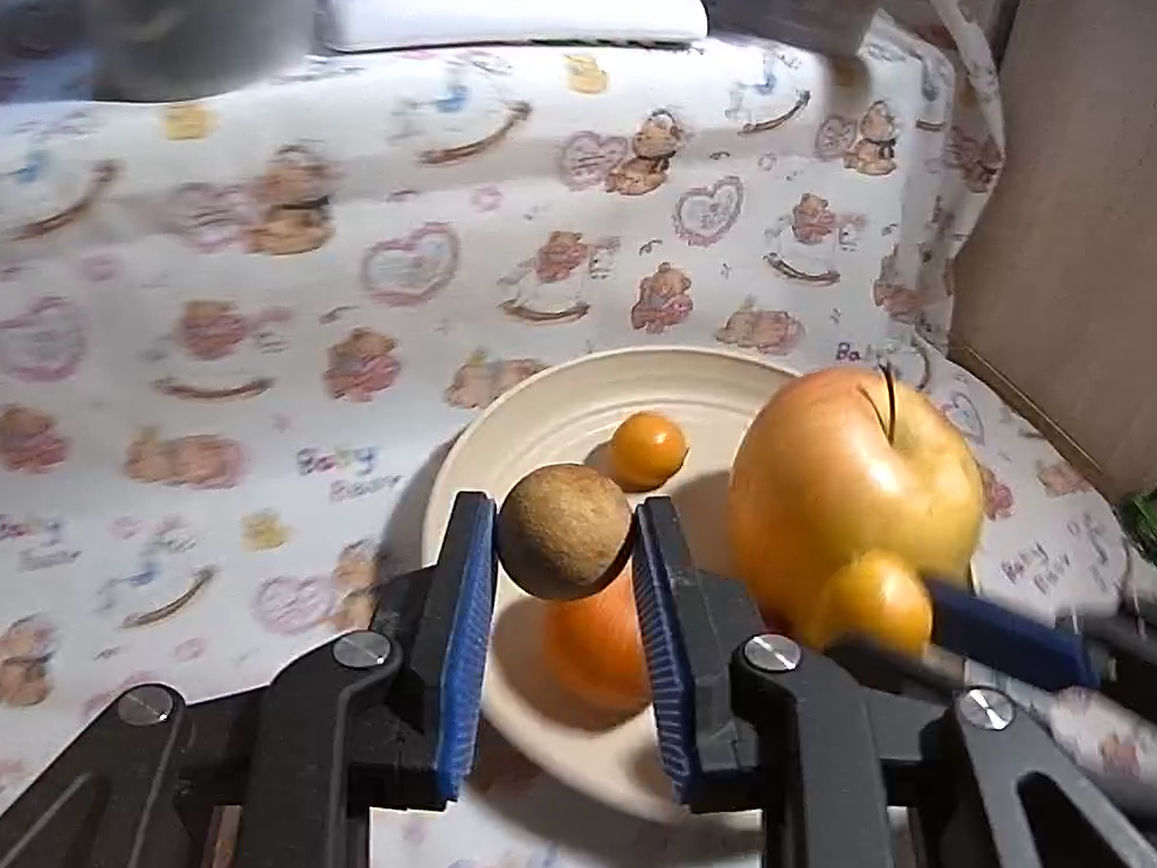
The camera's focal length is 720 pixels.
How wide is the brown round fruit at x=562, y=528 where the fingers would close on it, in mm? 22 mm
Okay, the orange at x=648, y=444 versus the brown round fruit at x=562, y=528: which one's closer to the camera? the brown round fruit
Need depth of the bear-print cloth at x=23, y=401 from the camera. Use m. 0.197 m
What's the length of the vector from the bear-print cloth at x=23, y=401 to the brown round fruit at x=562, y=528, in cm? 20.3 cm
